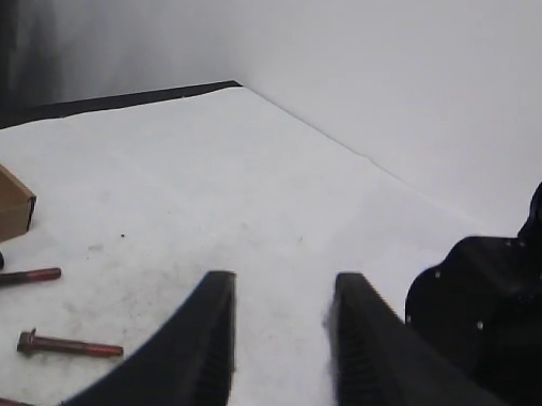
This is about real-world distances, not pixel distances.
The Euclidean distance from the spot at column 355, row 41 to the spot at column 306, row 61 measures 10.2 centimetres.
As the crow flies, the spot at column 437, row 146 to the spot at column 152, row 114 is 43.8 centimetres.
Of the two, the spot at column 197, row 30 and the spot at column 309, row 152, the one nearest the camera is the spot at column 309, row 152.
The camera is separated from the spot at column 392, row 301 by 58.0 centimetres.
